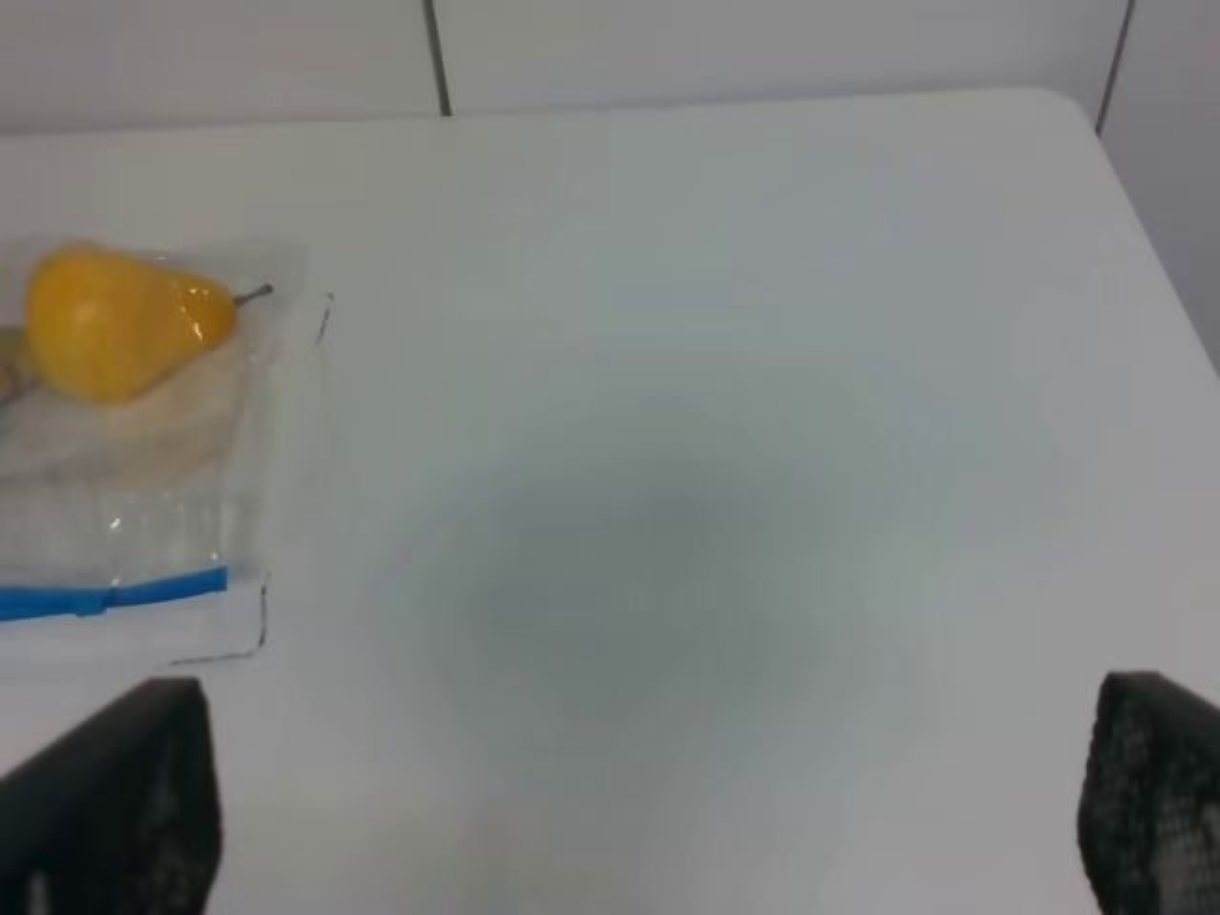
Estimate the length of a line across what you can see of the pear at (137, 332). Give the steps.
Actual size ~ 6.7 cm
Edges: (121, 403), (155, 262)
Size in pixels = sqrt((155 - 121)**2 + (403 - 262)**2) = 145 px
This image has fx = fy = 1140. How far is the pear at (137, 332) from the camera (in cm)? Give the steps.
Depth = focal length * actual size / size in pixels = 1140 * 6.7 / 145 = 52.7 cm
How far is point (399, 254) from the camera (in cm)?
60.6
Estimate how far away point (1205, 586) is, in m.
0.436
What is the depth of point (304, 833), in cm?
39.8
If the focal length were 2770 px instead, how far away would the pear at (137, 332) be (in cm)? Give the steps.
Depth = focal length * actual size / size in pixels = 2770 * 6.7 / 145 = 128.0 cm
